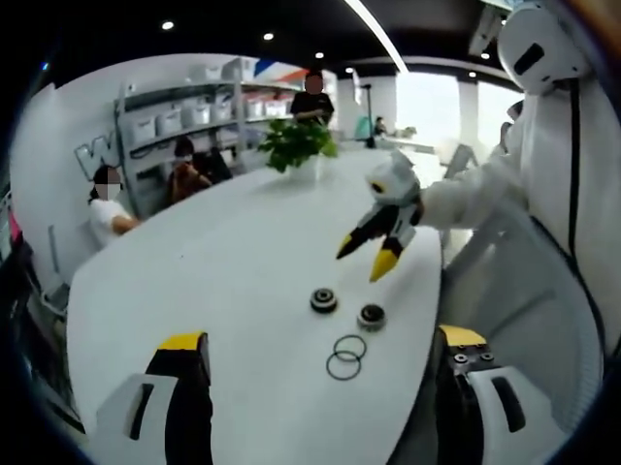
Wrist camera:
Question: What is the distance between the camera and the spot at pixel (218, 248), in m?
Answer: ~0.494 m

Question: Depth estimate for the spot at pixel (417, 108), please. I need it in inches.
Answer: ~146.6 in

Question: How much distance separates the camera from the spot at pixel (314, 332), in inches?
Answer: ~10.8 in

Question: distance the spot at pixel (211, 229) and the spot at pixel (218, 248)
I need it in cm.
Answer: ~14.5 cm

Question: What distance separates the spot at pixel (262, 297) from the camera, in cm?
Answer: ~33.9 cm

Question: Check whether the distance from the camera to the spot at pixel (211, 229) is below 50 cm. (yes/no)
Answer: no

